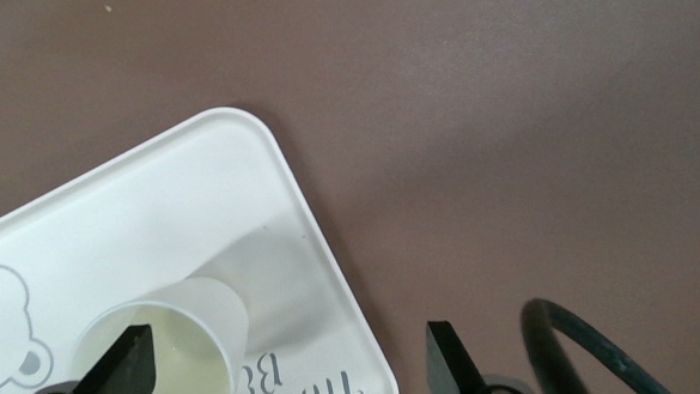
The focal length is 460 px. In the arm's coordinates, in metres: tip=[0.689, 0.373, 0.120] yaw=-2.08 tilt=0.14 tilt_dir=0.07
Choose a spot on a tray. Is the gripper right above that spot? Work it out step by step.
Tray: pixel (204, 200)
Where the gripper would land: (315, 260)
Gap right in the picture ≈ -0.067 m
Gap up in the picture ≈ 0.037 m
Picture right, in the arm's axes = (cos(yaw), sin(yaw)) = (cos(-2.08), sin(-2.08)) = (-0.487, -0.873)
Picture up, in the arm's axes = (-sin(yaw), cos(yaw)) = (0.873, -0.487)
Move = gap right × picture right + gap up × picture up = -0.067 × (-0.487, -0.873) + 0.037 × (0.873, -0.487) = (0.065, 0.040) m
Goal = tip + move = (0.689, 0.373) + (0.065, 0.040) = (0.754, 0.413) m
Length of the move = √(0.065² + 0.040²) = 0.076 m
Lined up (within 0.02 m)? 0.076 ≥ 0.02, so no
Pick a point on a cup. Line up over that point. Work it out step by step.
Cup: pixel (195, 315)
Where the gripper would land: (315, 260)
Gap right in the picture ≈ -0.047 m
Gap up in the picture ≈ -0.008 m
Picture right, in the arm's axes = (cos(yaw), sin(yaw)) = (cos(-2.08), sin(-2.08)) = (-0.487, -0.873)
Picture up, in the arm's axes = (-sin(yaw), cos(yaw)) = (0.873, -0.487)
Move = gap right × picture right + gap up × picture up = -0.047 × (-0.487, -0.873) + (-0.008) × (0.873, -0.487) = (0.016, 0.045) m
Goal = tip + move = (0.689, 0.373) + (0.016, 0.045) = (0.705, 0.418) m
Length of the move = √(0.016² + 0.045²) = 0.048 m
Lined up before moving (within 0.02 m)? 0.048 ≥ 0.02, so no
